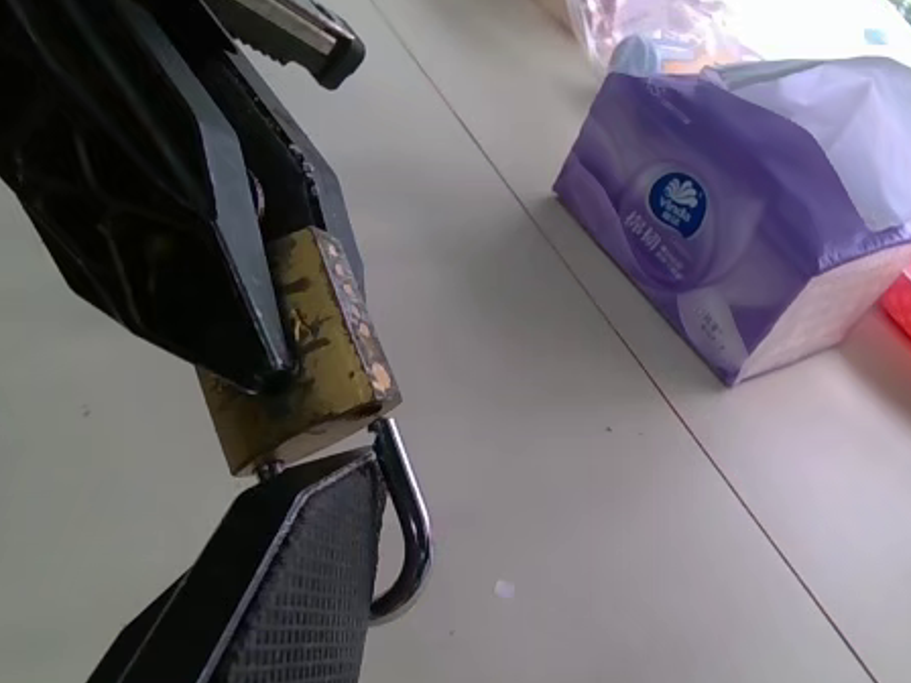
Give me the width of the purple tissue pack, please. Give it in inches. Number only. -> 3.6
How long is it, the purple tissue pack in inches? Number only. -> 6.1
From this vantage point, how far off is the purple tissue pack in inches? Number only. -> 12.6
